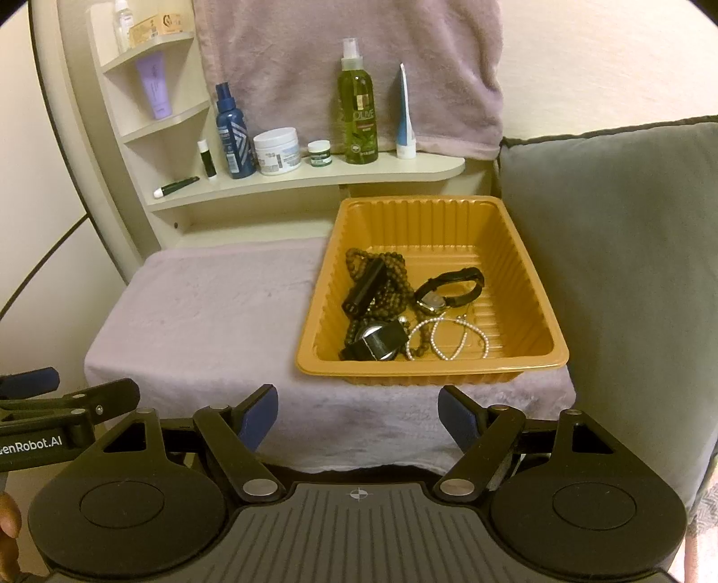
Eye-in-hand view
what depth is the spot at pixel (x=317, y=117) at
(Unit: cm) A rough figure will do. 42cm
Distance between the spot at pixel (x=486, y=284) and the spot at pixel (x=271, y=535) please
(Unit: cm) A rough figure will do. 37cm
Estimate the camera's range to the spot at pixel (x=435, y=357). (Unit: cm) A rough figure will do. 31cm
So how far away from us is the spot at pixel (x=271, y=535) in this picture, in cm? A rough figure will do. 4cm
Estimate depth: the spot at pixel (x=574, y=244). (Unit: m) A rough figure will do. 0.28m
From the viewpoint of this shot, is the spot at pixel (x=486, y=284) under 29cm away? no
